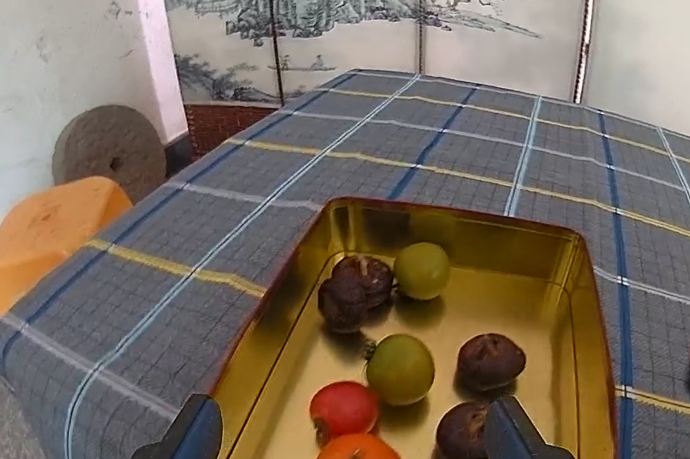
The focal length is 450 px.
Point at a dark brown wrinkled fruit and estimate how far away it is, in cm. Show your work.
Position in the image: (489, 359)
Edges: (491, 333), (491, 389)
Span in the image = 389 - 333 = 56 px
Physical span ≈ 3.0 cm
Distance from the camera = focal length * physical span / span in the image = 450 * 3.0 / 56 = 24.1 cm
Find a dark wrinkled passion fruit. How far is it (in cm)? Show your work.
Position in the image: (371, 273)
Edges: (343, 258), (391, 296)
Span in the image = sqrt((391 - 343)^2 + (296 - 258)^2) = 61 px
Physical span ≈ 3.8 cm
Distance from the camera = focal length * physical span / span in the image = 450 * 3.8 / 61 = 28.0 cm
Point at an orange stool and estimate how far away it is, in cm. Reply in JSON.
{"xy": [53, 220], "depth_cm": 71.6}
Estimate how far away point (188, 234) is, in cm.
36.5
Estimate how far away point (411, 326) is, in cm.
27.8
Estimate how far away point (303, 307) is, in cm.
28.3
